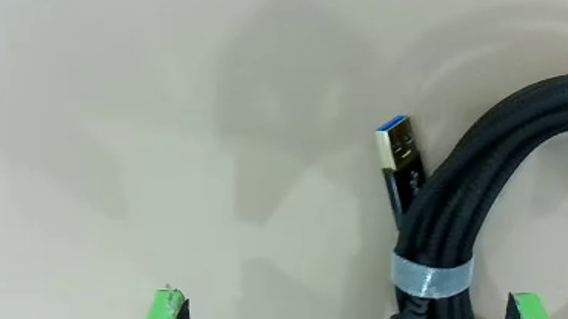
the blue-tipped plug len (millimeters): 25
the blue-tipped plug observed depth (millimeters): 159
